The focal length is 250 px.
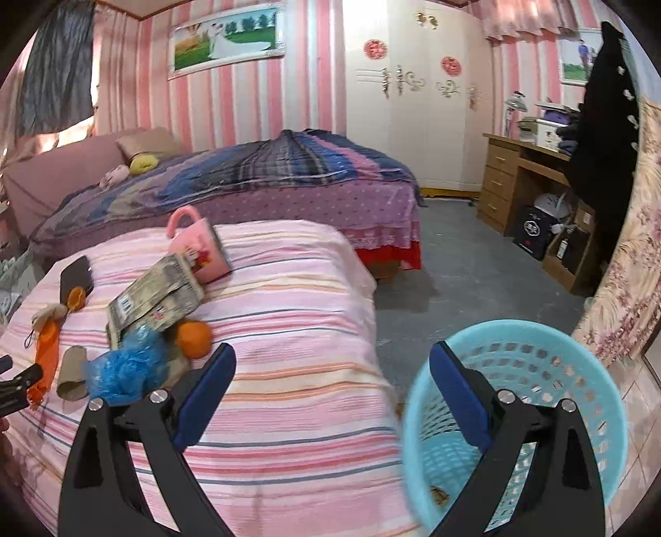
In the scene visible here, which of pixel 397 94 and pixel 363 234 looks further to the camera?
pixel 397 94

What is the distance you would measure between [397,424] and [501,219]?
197.1 centimetres

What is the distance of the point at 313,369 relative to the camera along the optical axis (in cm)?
19.4

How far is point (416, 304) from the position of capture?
1.010 metres

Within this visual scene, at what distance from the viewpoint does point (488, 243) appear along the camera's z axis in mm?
1494

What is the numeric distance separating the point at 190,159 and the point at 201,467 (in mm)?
1892

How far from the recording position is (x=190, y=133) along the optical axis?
2225 mm

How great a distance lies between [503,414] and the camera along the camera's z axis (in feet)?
0.183

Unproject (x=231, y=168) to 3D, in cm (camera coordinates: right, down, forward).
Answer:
(-38.6, -39.7, 88.0)

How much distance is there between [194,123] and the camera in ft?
7.136

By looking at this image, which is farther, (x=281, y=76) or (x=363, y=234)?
(x=281, y=76)

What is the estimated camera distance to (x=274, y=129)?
7.822ft

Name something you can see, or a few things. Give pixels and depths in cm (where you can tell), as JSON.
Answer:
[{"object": "blue basket", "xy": [595, 372]}, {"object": "pink mug", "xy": [203, 248], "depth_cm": 26.9}, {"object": "striped sheet", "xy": [298, 331], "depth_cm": 22.7}, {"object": "drawers", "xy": [498, 182], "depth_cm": 155.8}]

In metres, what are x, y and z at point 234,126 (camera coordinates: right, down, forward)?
(-1.051, -1.565, 2.288)

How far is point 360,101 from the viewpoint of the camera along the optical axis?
1801 mm

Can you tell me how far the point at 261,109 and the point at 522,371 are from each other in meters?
2.891

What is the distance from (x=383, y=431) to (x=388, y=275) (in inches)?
37.64

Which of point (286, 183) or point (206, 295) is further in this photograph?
point (286, 183)
